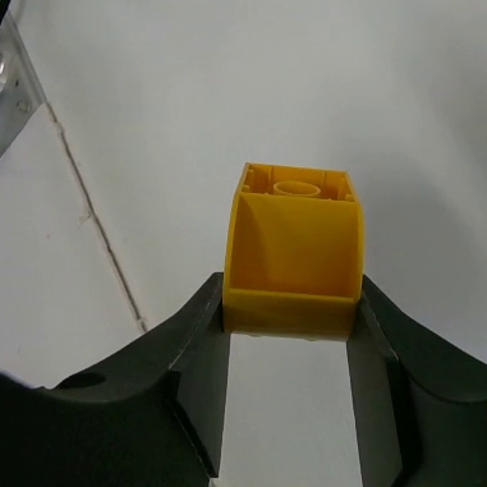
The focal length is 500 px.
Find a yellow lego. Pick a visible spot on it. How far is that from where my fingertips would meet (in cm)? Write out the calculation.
Where the fingertips would meet: at (288, 285), depth ≈ 14.9 cm
Yellow lego: at (293, 270), depth ≈ 11.9 cm
Forward = object depth - fingertip depth = 11.9 - 14.9 = -3.0 cm
Right of the fingertips ≈ 0.2 cm
Down from the fingertips ≈ -0.8 cm
Total distance = √(forward² + right² + down²) = √((-3.0)² + 0.2² + (-0.8)²) = 3.1 cm
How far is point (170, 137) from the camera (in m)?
0.376
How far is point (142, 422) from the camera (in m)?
0.056
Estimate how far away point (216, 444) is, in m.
0.111
